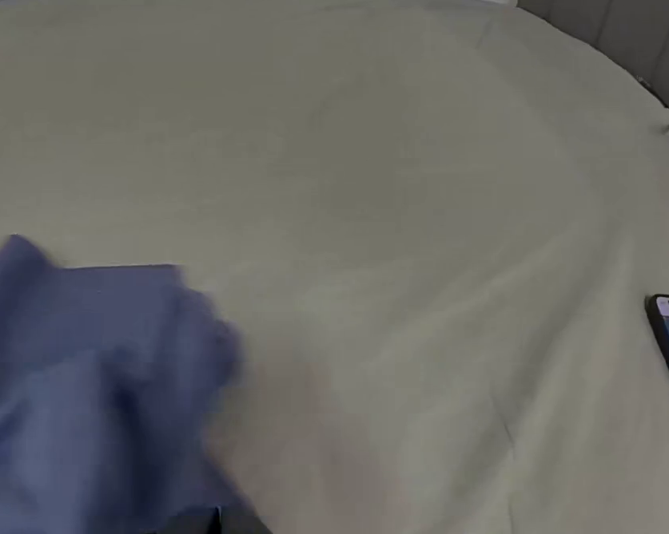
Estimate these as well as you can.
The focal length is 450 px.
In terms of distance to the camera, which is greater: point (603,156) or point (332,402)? point (603,156)
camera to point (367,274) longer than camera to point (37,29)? nope
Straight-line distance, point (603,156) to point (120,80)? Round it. approximately 50 centimetres
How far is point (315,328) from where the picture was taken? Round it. approximately 24 centimetres
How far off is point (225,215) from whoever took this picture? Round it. approximately 28 centimetres
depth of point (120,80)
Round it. approximately 39 centimetres
